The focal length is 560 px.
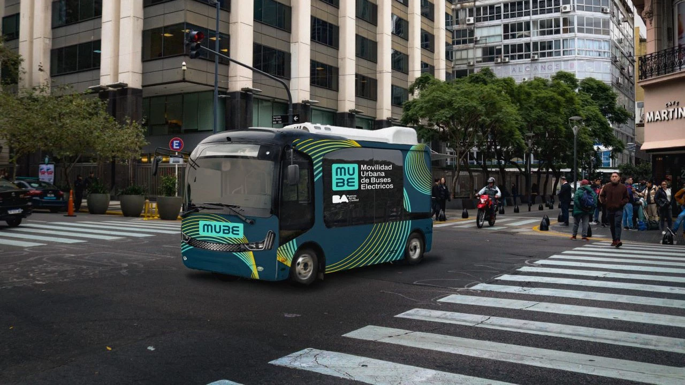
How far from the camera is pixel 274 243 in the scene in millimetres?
8602

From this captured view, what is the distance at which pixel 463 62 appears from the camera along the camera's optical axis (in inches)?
2894

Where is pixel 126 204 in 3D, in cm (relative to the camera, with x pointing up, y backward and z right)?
(-55, -2564, -995)

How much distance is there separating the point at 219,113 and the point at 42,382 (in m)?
34.2

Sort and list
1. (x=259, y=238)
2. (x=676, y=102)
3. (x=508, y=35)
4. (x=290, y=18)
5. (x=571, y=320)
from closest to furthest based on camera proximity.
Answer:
(x=571, y=320) → (x=259, y=238) → (x=676, y=102) → (x=290, y=18) → (x=508, y=35)

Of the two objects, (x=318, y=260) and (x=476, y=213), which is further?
(x=476, y=213)

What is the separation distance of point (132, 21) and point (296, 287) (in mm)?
32523

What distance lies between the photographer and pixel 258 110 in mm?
39375

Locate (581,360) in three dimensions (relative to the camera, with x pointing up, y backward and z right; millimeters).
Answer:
(-1614, -5348, 2297)

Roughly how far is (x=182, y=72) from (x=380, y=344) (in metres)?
31.6

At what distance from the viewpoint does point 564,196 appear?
22188mm

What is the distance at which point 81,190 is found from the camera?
29562mm

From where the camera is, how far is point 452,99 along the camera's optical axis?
31703mm

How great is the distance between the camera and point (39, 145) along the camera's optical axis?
97.1 feet

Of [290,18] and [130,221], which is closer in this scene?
[130,221]

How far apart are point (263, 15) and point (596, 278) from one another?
110 feet

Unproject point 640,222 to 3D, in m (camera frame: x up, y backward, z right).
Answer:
(-1.11, -20.55, 10.97)

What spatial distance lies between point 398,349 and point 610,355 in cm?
209

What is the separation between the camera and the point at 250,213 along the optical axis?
8.77 metres

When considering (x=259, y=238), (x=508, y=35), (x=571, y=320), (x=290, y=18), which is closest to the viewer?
(x=571, y=320)

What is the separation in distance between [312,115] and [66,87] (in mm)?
17288

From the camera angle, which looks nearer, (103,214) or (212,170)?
(212,170)

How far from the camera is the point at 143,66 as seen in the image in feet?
121
